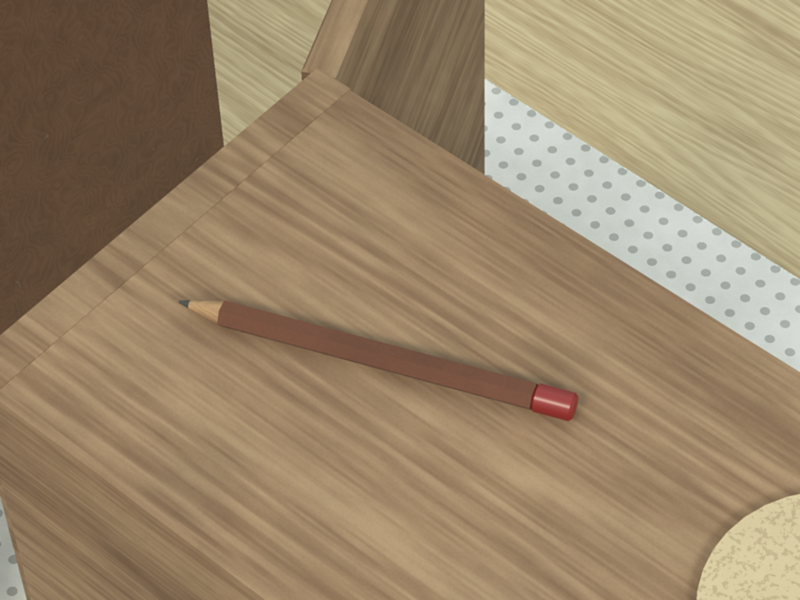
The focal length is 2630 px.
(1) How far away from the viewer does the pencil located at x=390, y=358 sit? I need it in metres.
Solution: around 0.9 m
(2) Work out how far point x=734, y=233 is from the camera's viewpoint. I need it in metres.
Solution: around 2.2 m
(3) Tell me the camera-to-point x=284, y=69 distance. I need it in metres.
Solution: around 2.3 m
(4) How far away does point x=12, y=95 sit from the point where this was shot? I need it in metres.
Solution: around 1.5 m
